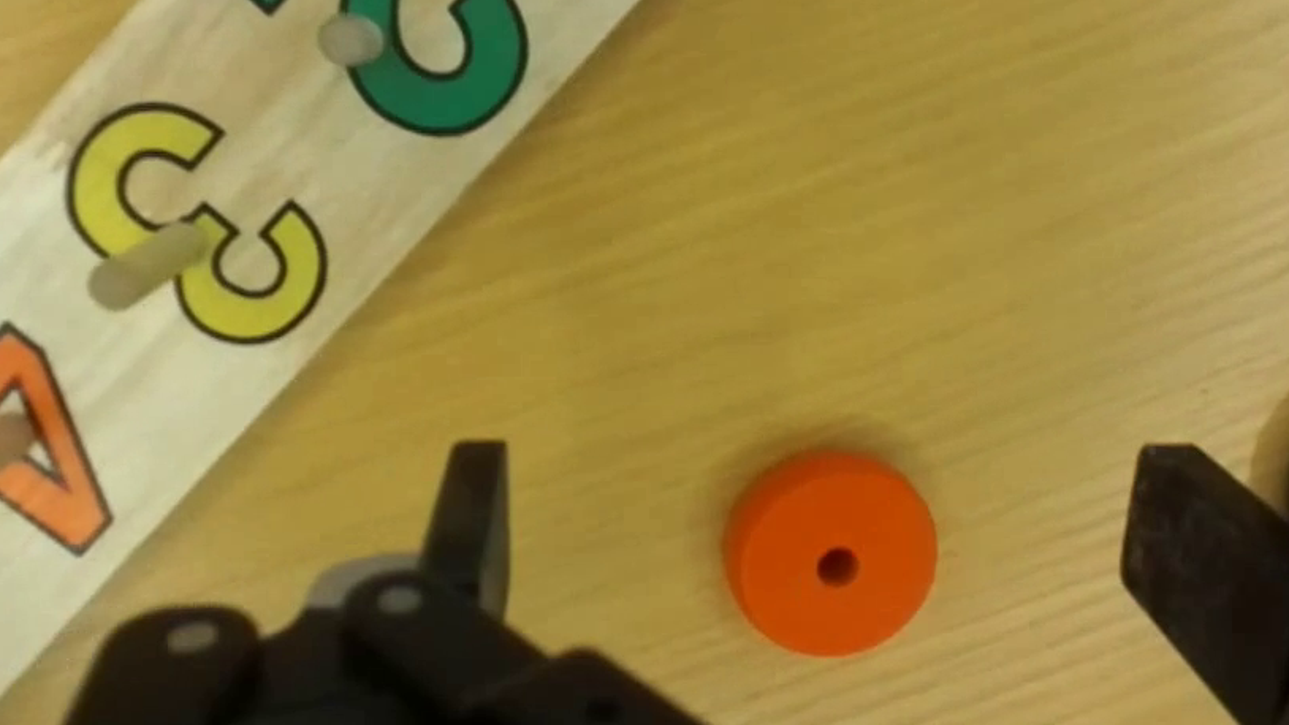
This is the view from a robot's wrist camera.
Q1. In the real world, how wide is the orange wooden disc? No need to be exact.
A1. 37 millimetres.

